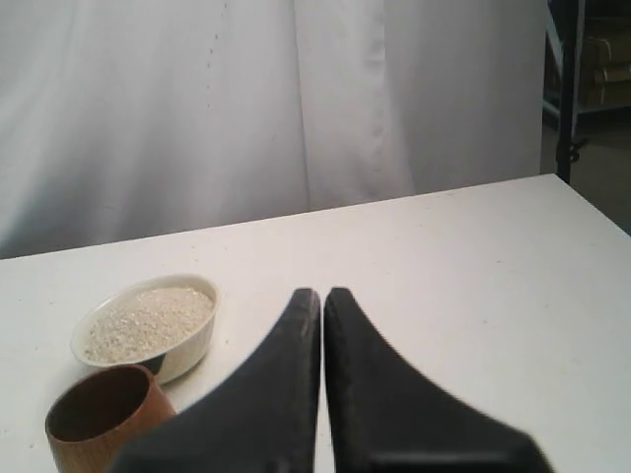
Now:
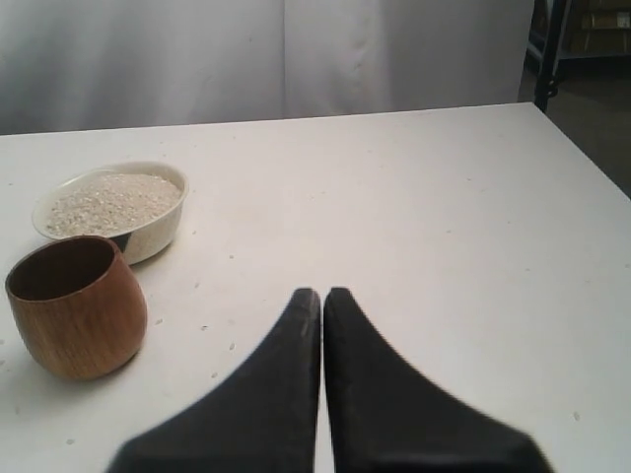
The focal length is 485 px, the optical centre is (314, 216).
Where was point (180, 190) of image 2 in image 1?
[212, 301]
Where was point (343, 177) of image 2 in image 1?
[372, 269]
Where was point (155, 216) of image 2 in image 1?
[188, 332]
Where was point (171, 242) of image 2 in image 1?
[204, 355]
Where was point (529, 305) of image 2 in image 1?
[584, 402]
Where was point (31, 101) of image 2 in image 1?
[71, 215]
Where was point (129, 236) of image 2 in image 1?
[164, 356]
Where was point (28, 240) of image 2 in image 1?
[68, 363]
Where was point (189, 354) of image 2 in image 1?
out of view
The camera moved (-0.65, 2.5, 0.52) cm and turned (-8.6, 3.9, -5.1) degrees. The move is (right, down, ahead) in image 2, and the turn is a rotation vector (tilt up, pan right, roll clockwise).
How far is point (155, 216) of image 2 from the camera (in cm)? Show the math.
In image 1: (188, 332)
Lens distortion: small
Corrected for the turn = (188, 332) rotated by (8.6, -3.9, 5.1) degrees = (149, 246)
Disparity in y = 246 − 216 = 30 px
Pixels from centre = 246 − 216 = 30 px
Depth = (focal length × move down − pixels from centre × move ahead) ÷ disparity = (485 × 2.5 − 30 × 0.52) ÷ 30 = (1212.5 − 15.6) ÷ 30 = 1196.9 ÷ 30 = 39.9 cm
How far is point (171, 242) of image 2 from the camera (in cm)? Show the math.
In image 1: (204, 355)
Lens distortion: small
Corrected for the turn = (204, 355) rotated by (8.6, -3.9, 5.1) degrees = (164, 269)
Disparity in y = 269 − 242 = 27 px
Pixels from centre = 269 − 216 = 53 px
Depth = (focal length × move down − pixels from centre × move ahead) ÷ disparity = (485 × 2.5 − 53 × 0.52) ÷ 27 = (1212.5 − 27.56) ÷ 27 = 1184.94 ÷ 27 = 43.9 cm
